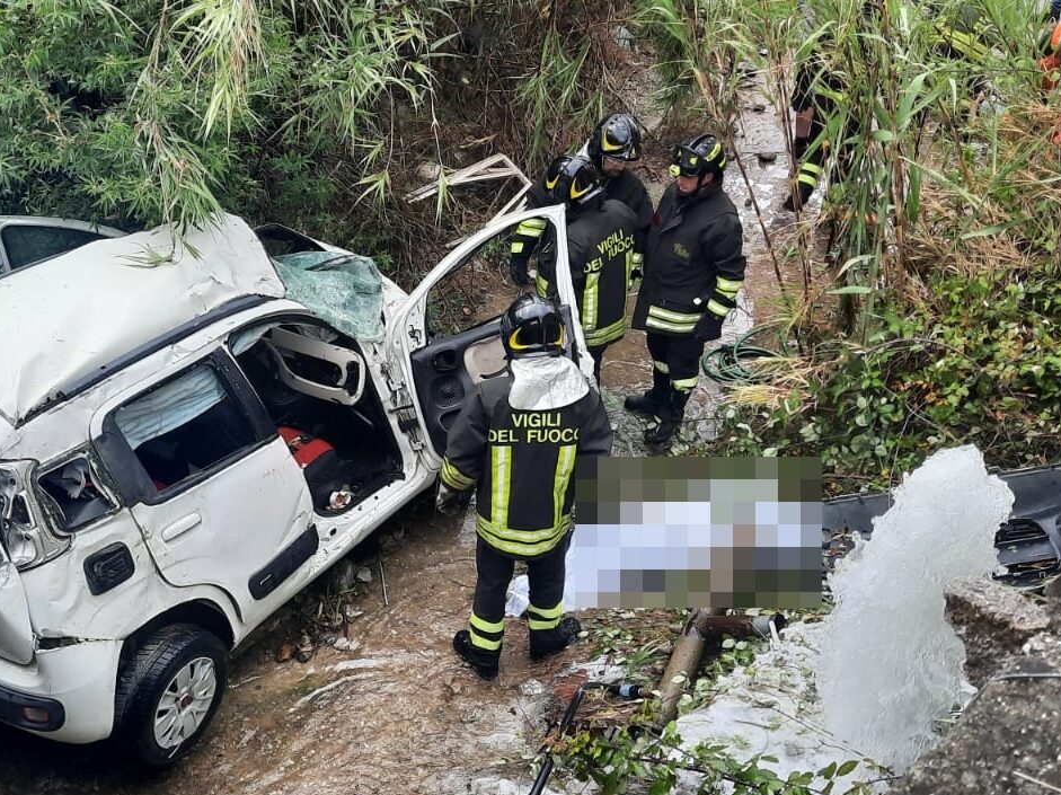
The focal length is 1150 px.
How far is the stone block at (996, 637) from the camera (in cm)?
289.6
